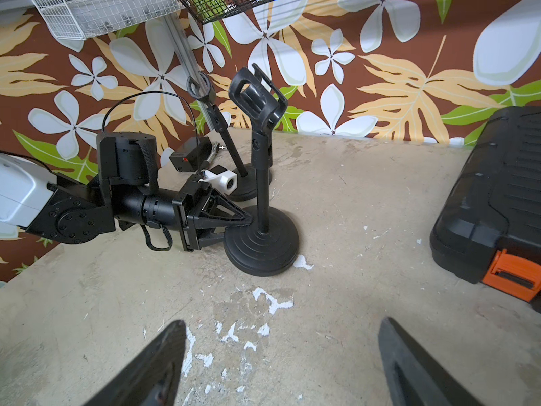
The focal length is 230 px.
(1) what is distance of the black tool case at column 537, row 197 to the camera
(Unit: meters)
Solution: Approximately 0.21 meters.
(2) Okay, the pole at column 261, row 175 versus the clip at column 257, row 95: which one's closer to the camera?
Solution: It's the clip.
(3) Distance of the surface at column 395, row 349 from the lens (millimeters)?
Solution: Somewhere near 79 millimeters.
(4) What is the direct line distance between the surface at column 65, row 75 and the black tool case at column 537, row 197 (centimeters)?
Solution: It's about 86 centimeters.
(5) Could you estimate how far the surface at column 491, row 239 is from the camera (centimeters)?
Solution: It's roughly 20 centimeters from the lens.
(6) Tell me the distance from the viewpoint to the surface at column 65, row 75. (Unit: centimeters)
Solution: I'd say 55 centimeters.
